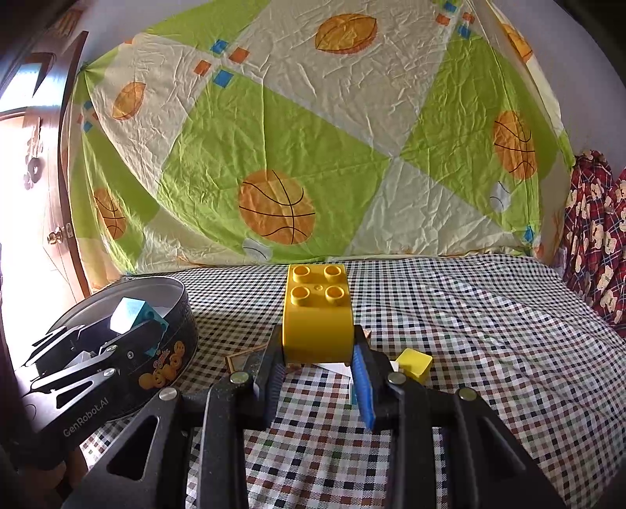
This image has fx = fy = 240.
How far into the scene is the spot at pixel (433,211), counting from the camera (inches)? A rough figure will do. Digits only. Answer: 17
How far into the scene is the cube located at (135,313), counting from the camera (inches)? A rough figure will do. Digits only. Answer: 5
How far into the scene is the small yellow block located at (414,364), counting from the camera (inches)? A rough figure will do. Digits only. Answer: 7
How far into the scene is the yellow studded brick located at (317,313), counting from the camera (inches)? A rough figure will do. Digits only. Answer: 4
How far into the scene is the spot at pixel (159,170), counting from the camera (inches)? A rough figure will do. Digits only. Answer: 17
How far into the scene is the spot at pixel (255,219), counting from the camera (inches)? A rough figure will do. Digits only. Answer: 19
